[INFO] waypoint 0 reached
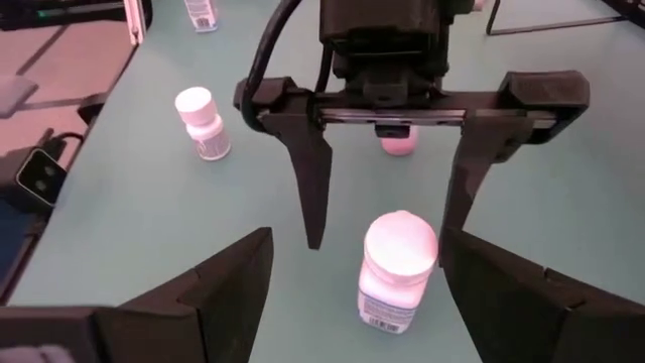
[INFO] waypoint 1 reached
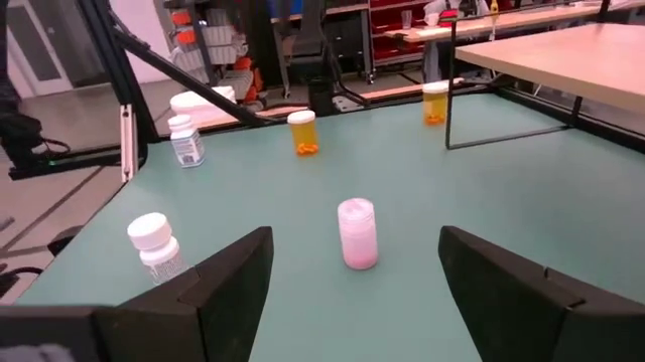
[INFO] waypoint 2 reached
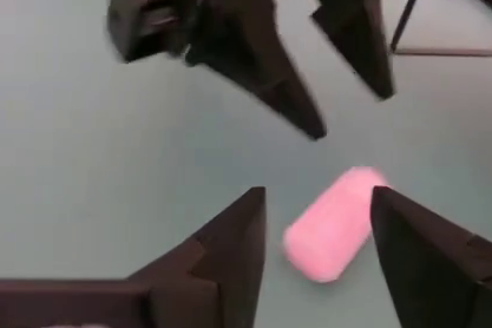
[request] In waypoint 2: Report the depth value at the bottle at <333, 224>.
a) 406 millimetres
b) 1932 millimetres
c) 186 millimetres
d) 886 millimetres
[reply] c
